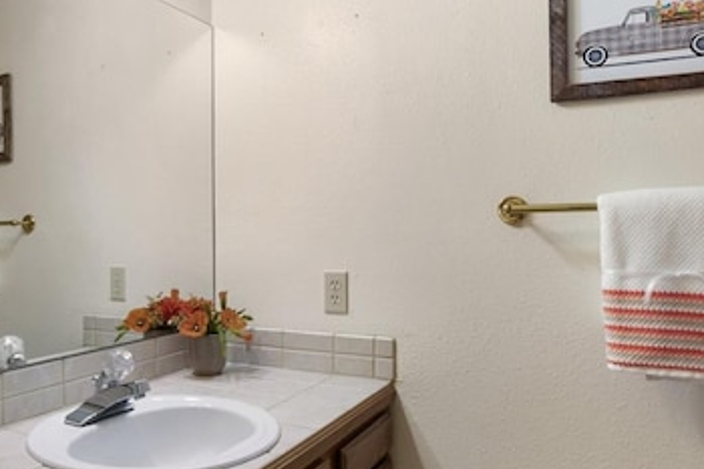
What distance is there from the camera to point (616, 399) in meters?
1.40

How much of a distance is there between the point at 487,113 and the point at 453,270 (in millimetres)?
394

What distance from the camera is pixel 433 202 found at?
61.6 inches

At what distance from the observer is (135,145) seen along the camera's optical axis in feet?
5.47

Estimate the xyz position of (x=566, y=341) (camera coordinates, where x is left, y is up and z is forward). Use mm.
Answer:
(-488, -252, 1444)

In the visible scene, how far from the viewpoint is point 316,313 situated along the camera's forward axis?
1.67 meters

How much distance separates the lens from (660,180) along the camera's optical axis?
1392 mm

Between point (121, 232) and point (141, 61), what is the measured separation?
50 cm

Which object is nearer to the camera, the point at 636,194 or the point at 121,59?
the point at 636,194

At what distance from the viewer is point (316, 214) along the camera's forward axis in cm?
168

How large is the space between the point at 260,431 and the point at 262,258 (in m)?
0.70

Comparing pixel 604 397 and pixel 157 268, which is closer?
pixel 604 397

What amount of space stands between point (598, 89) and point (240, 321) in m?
1.04

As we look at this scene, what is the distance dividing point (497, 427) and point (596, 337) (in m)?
0.32

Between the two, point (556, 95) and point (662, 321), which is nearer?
point (662, 321)

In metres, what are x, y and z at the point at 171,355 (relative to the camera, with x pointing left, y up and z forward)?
(0.53, -0.36, 1.67)

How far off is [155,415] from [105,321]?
0.34 m

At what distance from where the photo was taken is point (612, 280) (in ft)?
4.19

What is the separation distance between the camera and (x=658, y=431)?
4.50 feet

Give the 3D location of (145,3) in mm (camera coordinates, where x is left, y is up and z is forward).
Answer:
(585, 648, 1643)

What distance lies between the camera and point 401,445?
1578 mm
